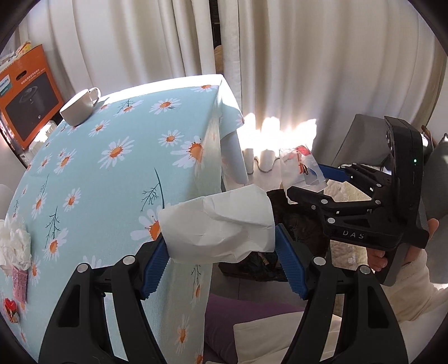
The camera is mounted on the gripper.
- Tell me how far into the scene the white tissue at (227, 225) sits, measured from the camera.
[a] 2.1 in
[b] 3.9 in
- [b] 3.9 in
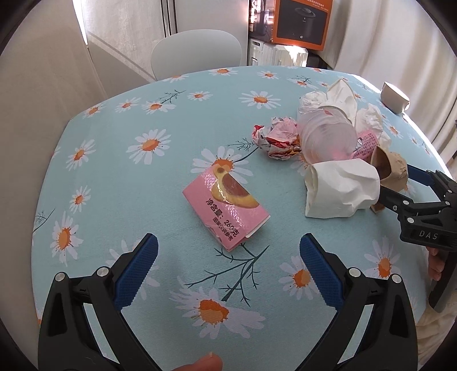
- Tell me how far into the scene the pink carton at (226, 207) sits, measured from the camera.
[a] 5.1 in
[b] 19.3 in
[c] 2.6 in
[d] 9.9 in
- [a] 5.1 in
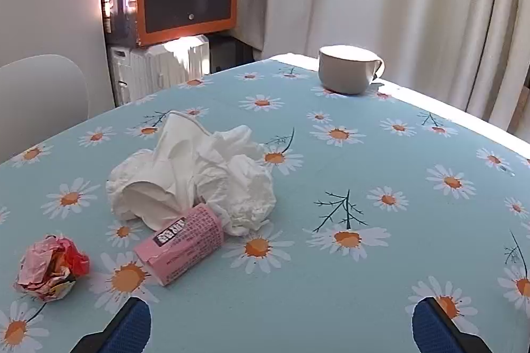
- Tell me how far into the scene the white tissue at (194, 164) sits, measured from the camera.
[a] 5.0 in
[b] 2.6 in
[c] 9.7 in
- [c] 9.7 in
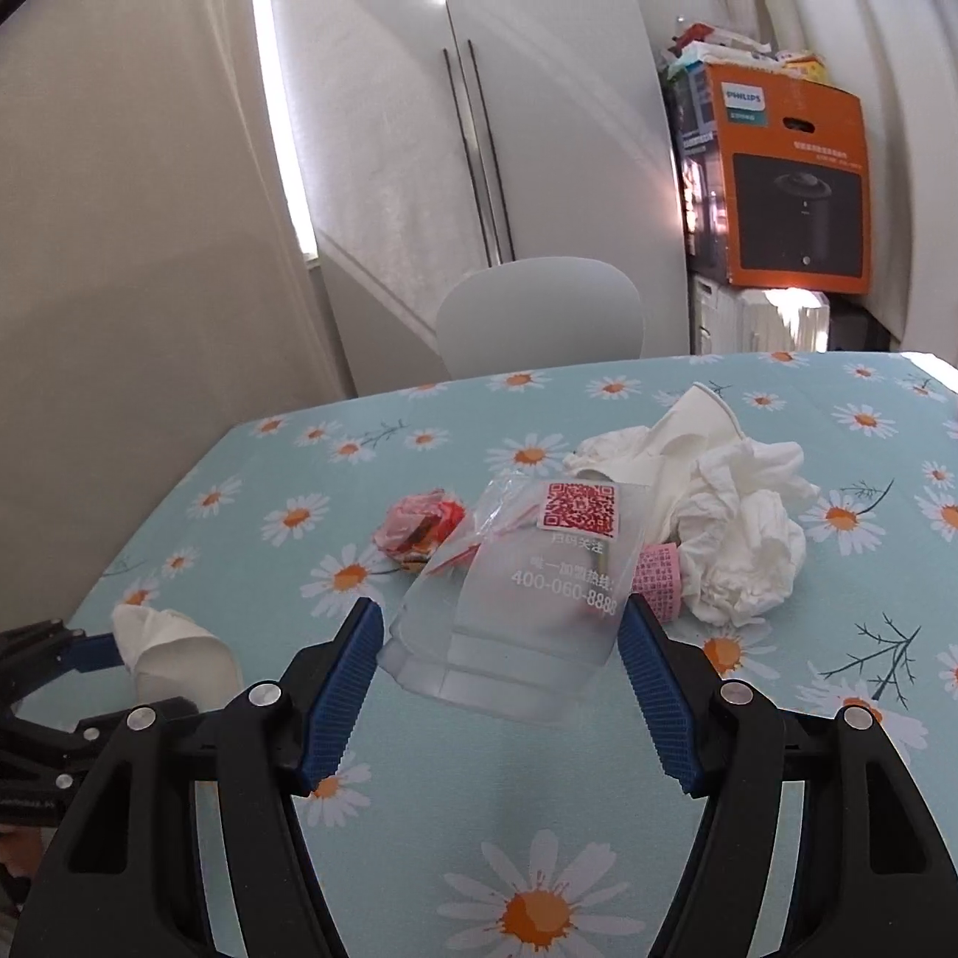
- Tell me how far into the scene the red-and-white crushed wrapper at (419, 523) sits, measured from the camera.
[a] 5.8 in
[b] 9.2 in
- [b] 9.2 in
